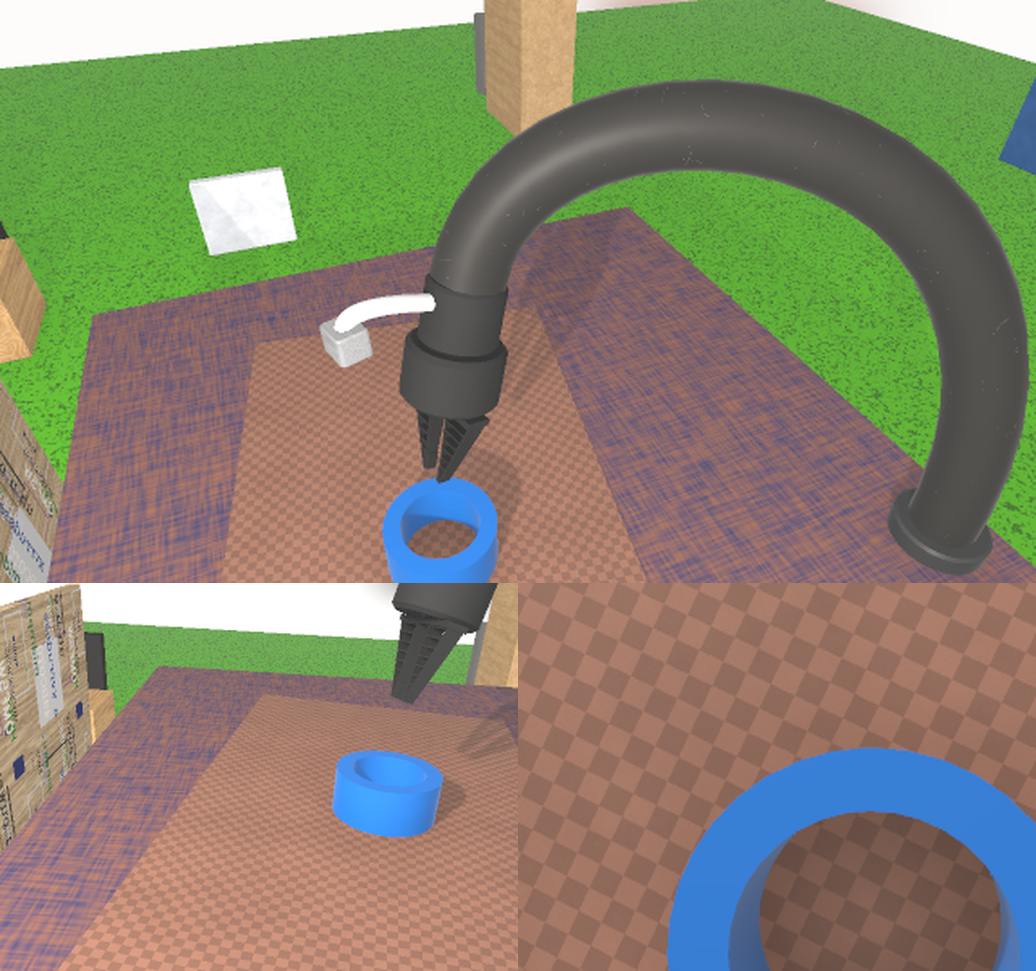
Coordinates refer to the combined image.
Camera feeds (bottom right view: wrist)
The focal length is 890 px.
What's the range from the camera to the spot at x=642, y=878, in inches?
11 in from the camera.

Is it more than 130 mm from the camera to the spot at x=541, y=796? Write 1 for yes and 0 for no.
1

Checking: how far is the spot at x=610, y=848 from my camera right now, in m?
Maybe 0.29 m.

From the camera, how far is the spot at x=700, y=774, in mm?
I'd estimate 287 mm.

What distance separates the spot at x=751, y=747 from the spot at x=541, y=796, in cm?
Around 7 cm.

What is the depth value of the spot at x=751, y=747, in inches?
11 in, roughly.

